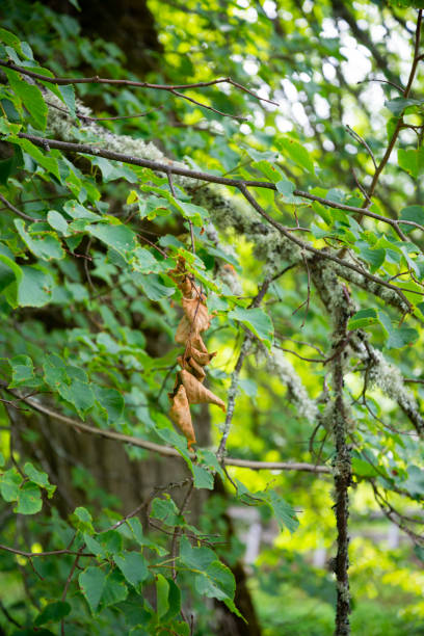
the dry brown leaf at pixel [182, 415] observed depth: 75.6 cm
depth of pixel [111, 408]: 89.8 cm
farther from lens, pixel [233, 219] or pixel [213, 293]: Pixel [233, 219]
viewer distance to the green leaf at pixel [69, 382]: 83.0 cm
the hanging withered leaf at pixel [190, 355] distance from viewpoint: 77.5 cm
